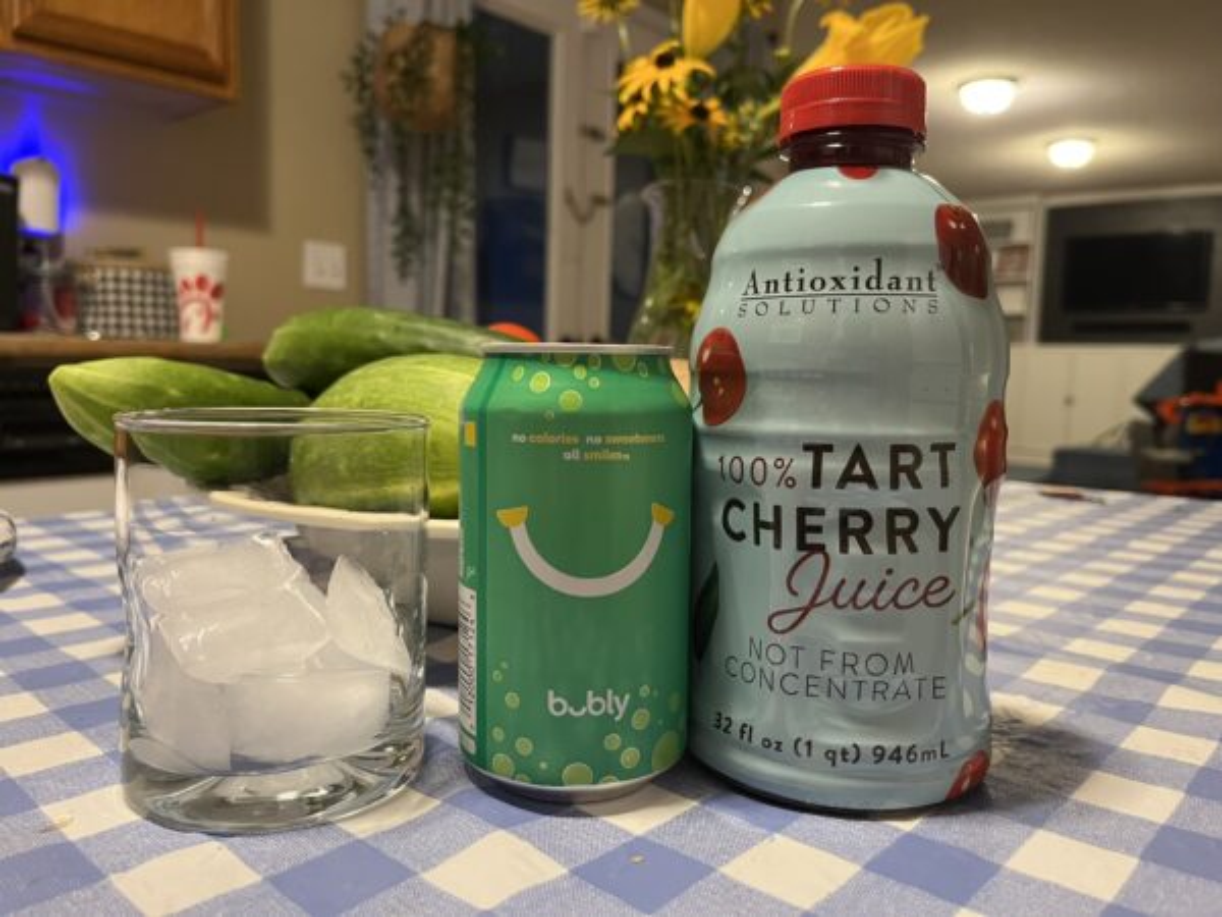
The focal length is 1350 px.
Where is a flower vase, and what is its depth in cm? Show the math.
Pixel: (681, 257)
Endpoints: (658, 343), (699, 180)
Span in the image = √((699 − 658)² + (343 − 180)²) = 168 px
Physical span ≈ 8.7 cm
Depth = focal length × physical span ÷ span in the image = 1350 × 8.7 ÷ 168 = 69.9 cm
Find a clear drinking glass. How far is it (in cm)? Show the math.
Pixel: (269, 612)
Endpoints: (261, 828), (278, 408)
Span in the image = √((278 − 261)² + (828 − 408)²) = 420 px
Physical span ≈ 11.3 cm
Depth = focal length × physical span ÷ span in the image = 1350 × 11.3 ÷ 420 = 36.3 cm
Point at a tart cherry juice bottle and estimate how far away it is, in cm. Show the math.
Pixel: (850, 469)
Endpoints: (838, 805), (862, 66)
Span in the image = √((862 − 838)² + (805 − 66)²) = 739 px
Physical span ≈ 19.9 cm
Depth = focal length × physical span ÷ span in the image = 1350 × 19.9 ÷ 739 = 36.4 cm
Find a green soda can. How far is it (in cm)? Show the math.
Pixel: (573, 569)
Endpoints: (573, 797), (577, 345)
Span in the image = √((577 − 573)² + (797 − 345)²) = 452 px
Physical span ≈ 12.1 cm
Depth = focal length × physical span ÷ span in the image = 1350 × 12.1 ÷ 452 = 36.1 cm
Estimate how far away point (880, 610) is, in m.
0.359
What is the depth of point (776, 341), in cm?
36.2
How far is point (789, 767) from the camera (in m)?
0.366
